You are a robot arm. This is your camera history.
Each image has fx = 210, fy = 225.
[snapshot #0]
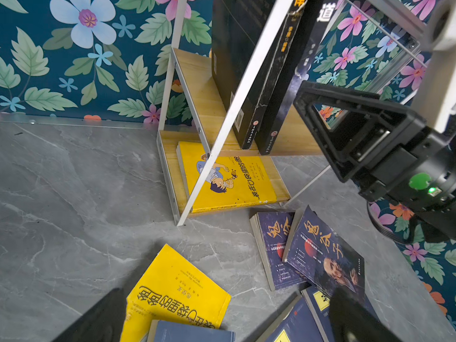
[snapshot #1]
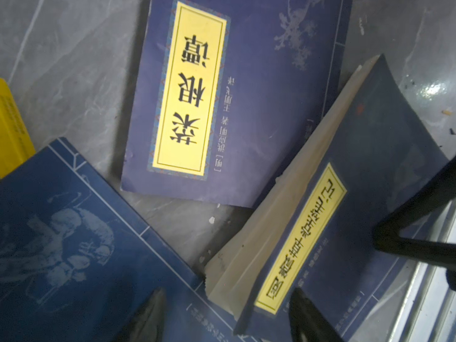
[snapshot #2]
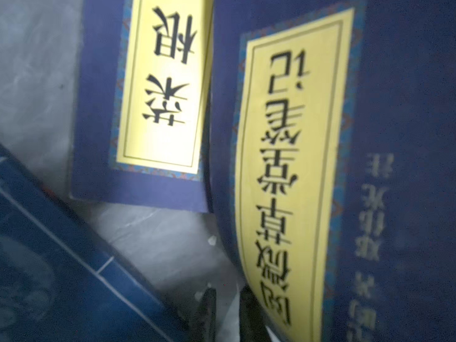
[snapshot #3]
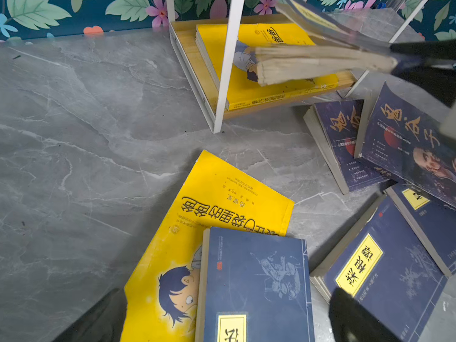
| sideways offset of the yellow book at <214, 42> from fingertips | Left: 18 millimeters |
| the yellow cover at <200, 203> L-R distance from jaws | Left: 32 millimeters |
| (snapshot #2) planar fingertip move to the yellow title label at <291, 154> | Right: 15 millimeters and up: 71 millimeters |
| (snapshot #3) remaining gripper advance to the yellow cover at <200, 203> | 155 millimeters |
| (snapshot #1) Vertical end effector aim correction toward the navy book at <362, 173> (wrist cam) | Up |
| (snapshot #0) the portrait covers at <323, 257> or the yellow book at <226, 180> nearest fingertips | The yellow book |
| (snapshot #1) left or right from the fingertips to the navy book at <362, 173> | Right |
